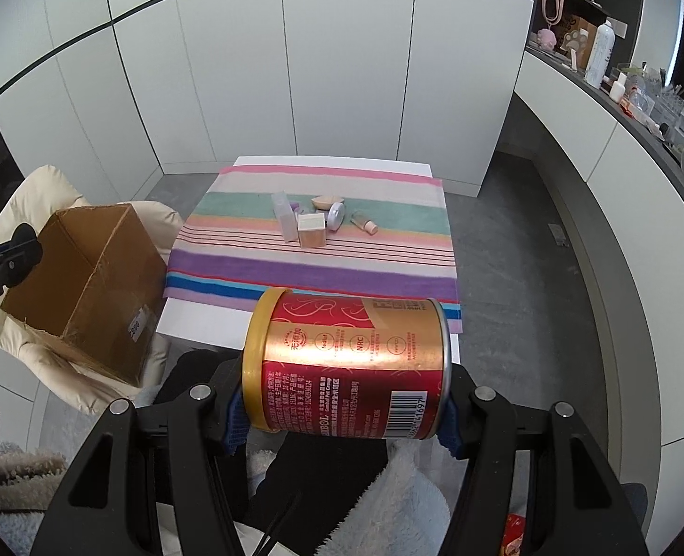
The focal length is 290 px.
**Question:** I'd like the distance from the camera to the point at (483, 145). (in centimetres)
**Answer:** 105.2 cm

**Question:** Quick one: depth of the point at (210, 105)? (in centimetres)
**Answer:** 105.9 cm

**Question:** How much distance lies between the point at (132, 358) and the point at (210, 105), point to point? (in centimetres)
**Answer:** 115.6 cm

